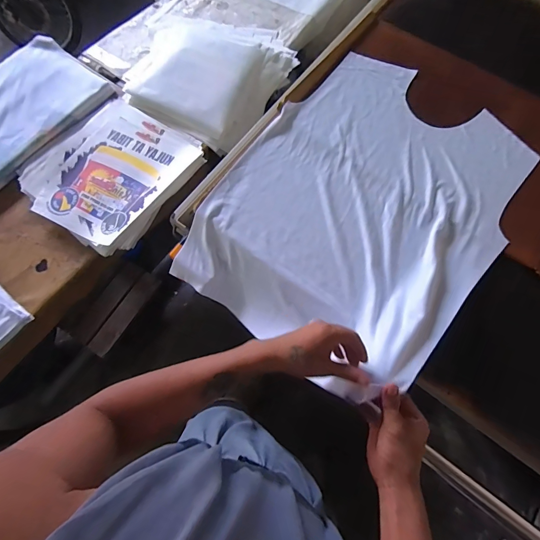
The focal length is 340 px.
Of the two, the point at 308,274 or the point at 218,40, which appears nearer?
the point at 308,274

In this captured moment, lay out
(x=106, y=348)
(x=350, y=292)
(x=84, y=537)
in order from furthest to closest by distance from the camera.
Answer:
1. (x=106, y=348)
2. (x=350, y=292)
3. (x=84, y=537)

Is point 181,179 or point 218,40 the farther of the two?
point 218,40

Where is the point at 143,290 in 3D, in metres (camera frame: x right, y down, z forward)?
(-0.556, 0.083, 1.474)

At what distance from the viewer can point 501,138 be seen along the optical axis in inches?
30.65

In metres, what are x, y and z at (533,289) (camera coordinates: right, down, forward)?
(0.570, 0.039, 0.781)

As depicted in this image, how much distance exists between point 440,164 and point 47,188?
99.1 cm

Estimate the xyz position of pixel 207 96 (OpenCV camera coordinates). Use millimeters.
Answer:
(-199, -548, 1031)

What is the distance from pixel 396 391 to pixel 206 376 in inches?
9.77

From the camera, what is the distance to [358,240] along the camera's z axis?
2.281ft

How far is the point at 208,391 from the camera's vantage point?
44.7cm

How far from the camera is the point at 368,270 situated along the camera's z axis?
0.674 m

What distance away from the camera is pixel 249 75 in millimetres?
1056

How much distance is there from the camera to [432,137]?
77.6 cm

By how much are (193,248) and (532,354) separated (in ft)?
2.520

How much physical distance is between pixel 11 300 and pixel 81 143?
0.477m

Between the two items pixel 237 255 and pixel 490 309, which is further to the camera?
pixel 490 309

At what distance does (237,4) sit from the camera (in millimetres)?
1280

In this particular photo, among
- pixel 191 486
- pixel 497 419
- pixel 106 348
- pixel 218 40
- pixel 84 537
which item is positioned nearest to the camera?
pixel 84 537

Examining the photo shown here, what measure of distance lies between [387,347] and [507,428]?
46.4 cm

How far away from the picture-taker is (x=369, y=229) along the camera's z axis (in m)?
0.706

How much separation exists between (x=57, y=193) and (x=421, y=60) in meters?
1.011

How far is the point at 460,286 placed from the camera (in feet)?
2.183
